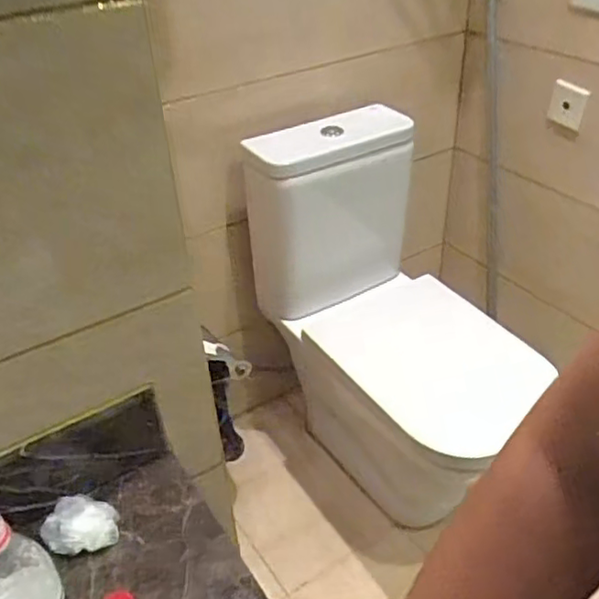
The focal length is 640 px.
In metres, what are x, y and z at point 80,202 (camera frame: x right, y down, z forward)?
(-0.199, -0.088, 0.579)

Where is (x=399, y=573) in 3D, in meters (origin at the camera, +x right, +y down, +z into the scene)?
(0.213, 0.581, 1.353)

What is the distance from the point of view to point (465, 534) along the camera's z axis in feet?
1.184

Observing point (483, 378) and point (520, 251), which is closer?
point (483, 378)

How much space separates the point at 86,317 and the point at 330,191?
2.396 feet

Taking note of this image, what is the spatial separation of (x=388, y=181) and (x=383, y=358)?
38.2cm

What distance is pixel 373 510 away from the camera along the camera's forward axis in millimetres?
1507

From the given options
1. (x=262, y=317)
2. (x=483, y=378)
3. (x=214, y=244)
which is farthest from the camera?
(x=262, y=317)

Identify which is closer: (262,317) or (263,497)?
(263,497)

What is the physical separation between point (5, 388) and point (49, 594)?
0.238 meters

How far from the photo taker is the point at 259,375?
65.93 inches

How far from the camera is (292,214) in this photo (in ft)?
4.381

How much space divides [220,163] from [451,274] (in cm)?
88.0

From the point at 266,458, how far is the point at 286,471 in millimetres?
59

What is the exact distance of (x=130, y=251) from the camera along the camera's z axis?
0.638 meters

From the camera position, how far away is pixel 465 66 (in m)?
1.526

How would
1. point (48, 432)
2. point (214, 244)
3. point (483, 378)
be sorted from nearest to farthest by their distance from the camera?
1. point (48, 432)
2. point (483, 378)
3. point (214, 244)

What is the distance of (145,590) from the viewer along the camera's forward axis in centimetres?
65.0

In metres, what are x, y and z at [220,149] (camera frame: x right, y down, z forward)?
(-0.163, -0.308, 1.314)

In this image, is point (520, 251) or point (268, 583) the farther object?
point (520, 251)

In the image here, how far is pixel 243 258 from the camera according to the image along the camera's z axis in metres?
1.532

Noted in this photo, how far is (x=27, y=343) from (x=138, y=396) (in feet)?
0.453

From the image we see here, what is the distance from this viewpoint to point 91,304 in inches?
25.59
